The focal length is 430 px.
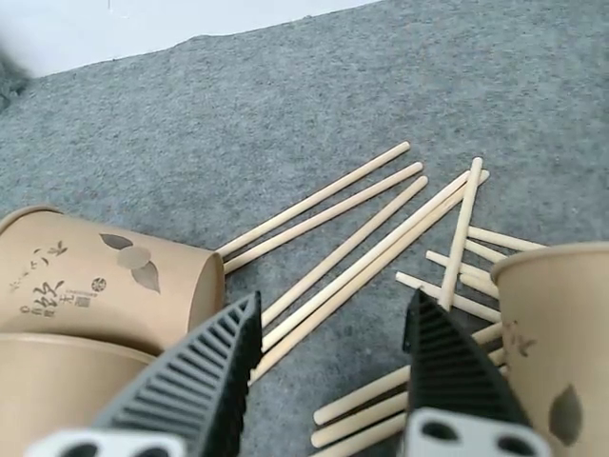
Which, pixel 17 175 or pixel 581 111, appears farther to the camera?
pixel 17 175

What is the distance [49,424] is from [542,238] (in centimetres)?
21.9

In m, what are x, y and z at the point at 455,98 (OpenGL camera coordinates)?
(0.101, 0.087, -0.286)

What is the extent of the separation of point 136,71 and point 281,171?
0.672 feet

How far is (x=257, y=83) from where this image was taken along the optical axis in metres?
0.341

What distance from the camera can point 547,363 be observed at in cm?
11.6

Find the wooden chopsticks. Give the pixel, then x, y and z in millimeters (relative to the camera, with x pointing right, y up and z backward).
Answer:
(352, 244), at (26, -7, -226)

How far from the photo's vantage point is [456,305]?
0.196 m

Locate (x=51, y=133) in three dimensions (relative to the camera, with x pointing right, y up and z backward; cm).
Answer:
(-20.4, 7.8, -35.0)

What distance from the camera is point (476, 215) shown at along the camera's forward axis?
226 mm

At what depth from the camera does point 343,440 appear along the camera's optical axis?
0.565ft

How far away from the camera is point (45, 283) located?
168 mm

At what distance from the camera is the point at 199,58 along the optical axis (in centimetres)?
38.0

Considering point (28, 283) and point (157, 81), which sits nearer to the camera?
point (28, 283)

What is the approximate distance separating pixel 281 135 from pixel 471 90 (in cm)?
13.1

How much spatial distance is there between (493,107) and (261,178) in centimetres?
15.4

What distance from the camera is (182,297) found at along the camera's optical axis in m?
0.169

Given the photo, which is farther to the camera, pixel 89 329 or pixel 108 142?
pixel 108 142
